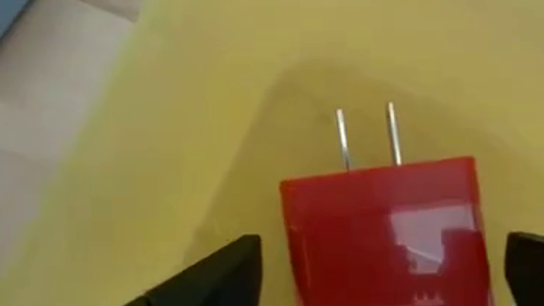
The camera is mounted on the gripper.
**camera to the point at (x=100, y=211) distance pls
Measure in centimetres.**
13.9

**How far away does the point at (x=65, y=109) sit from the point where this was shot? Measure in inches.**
5.6

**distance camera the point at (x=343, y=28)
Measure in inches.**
5.4

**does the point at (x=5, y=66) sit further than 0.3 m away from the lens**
No.

